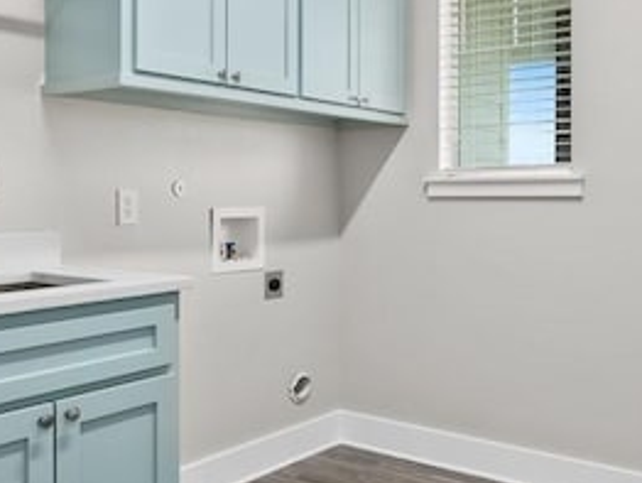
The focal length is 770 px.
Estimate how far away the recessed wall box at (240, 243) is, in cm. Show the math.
Opposite edges: (236, 207), (236, 270)
Physical span ≈ 24.3 cm
Span in the image = 270 − 207 = 63 px
Depth = focal length × physical span / span in the image = 770 × 24.3 / 63 = 297.0 cm
